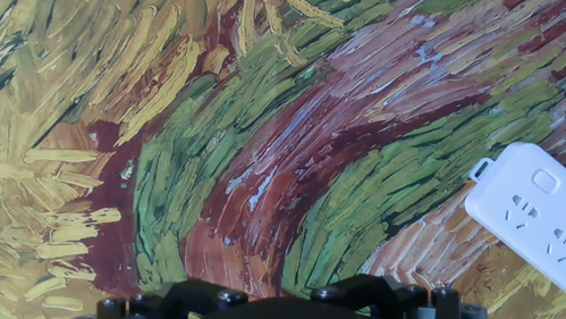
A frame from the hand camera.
Estimate depth: the spot at pixel <464, 59>.
(A) 238 mm (B) 427 mm (C) 133 mm (D) 766 mm
(B)

distance from camera to the spot at pixel <542, 237>?
(A) 698 mm (B) 404 mm
(B)

Depth reading at the spot at pixel <300, 141>?
(A) 127 mm (B) 233 mm (C) 428 mm
(C)

Quick one: depth of the spot at pixel <246, 288>?
(A) 147 mm (B) 433 mm (C) 252 mm (D) 85 mm
(B)

depth from camera for the spot at pixel <2, 18>
(A) 62 mm (B) 117 mm (C) 222 mm (D) 420 mm
(D)

How far does the spot at pixel <442, 106> lie from the point of view of this shot?
(A) 428 mm (B) 218 mm
(A)

How far off is the spot at pixel <108, 185> from the spot at pixel <464, 59>?
(A) 117 mm (B) 316 mm (C) 192 mm (D) 519 mm
(B)

